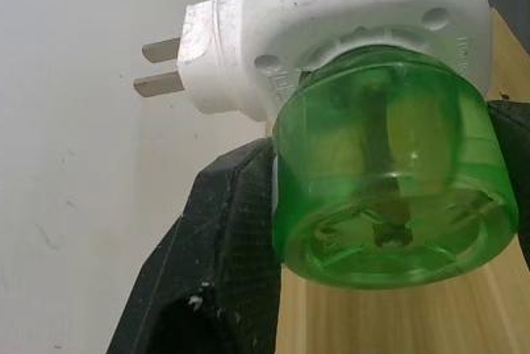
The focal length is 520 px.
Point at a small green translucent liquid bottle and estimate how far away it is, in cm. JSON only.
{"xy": [395, 192], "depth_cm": 7.6}
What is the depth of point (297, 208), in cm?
7.9
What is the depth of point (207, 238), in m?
0.068
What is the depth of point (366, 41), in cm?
9.9
